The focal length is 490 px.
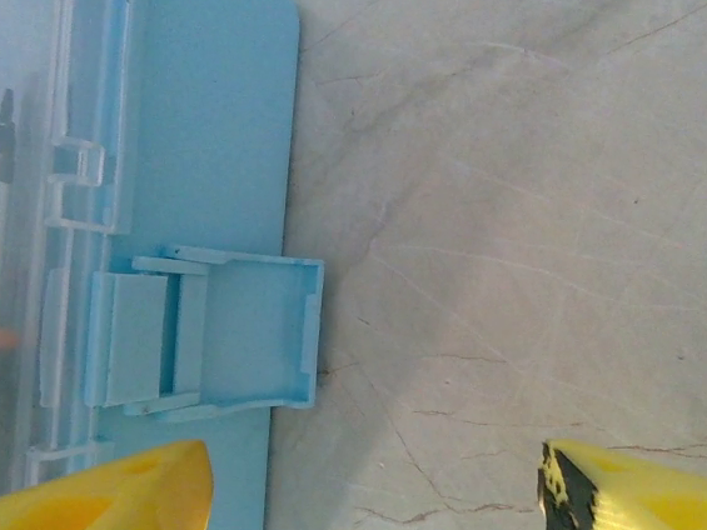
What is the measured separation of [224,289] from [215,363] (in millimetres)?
21

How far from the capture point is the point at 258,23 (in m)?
0.163

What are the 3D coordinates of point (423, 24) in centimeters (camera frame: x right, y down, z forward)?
(2.2, -7.5, 15.4)

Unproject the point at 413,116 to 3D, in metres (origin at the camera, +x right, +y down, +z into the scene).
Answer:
(0.019, -0.046, 0.154)

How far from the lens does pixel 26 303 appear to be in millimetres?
113

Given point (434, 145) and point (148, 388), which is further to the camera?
point (434, 145)

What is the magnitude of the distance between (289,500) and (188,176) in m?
0.115

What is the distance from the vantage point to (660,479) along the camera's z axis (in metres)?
0.070

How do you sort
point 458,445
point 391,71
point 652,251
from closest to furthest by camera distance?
point 652,251, point 458,445, point 391,71

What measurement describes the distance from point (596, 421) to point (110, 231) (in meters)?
0.126

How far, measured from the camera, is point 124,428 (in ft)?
0.408

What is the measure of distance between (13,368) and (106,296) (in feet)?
0.084

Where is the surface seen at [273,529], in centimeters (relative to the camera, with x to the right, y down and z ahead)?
(-2.9, 9.5, 17.4)

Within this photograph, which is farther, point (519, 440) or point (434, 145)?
point (434, 145)

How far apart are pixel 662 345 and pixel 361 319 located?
3.33 inches

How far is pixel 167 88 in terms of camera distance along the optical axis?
0.136m

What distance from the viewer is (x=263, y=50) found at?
16.4cm

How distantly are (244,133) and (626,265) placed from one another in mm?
117

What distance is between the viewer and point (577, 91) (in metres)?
0.126

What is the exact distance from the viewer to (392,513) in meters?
0.147

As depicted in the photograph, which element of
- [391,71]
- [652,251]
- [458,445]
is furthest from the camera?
[391,71]

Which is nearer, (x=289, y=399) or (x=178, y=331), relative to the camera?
(x=178, y=331)

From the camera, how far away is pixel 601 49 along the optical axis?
123 millimetres
